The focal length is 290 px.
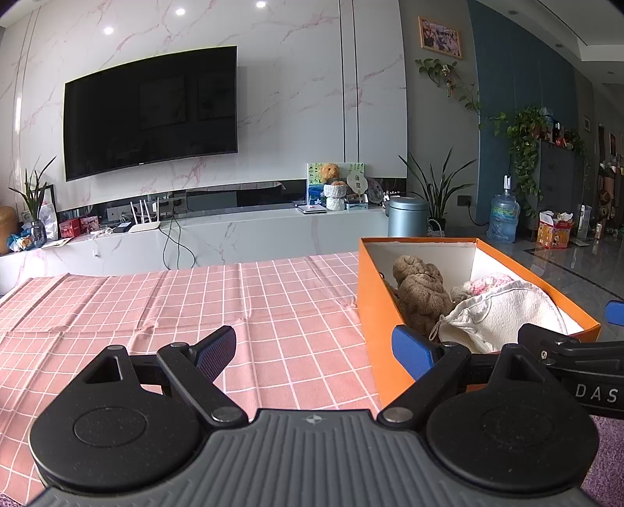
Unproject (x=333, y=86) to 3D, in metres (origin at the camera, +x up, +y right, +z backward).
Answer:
(1.148, 0.129, -1.664)

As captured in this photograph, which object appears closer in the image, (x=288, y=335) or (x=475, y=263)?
(x=288, y=335)

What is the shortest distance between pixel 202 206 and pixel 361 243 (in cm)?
158.7

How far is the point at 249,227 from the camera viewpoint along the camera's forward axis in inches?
63.11

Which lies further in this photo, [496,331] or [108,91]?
[108,91]

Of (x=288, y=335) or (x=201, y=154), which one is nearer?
(x=288, y=335)

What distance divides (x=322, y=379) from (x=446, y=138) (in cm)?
223.4

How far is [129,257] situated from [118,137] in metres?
0.755

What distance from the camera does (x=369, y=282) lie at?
0.353m

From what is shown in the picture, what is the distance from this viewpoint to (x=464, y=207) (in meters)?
2.205

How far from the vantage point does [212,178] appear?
5.590 ft

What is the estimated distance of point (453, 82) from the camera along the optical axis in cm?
180.5

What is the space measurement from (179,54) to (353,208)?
149.6 cm

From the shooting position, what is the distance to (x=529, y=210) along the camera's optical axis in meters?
2.092

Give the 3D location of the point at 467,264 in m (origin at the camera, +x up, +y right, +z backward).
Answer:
(-0.008, 0.265, -0.449)

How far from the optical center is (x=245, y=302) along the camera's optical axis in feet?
1.612

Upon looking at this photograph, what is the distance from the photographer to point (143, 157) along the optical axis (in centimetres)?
145.8
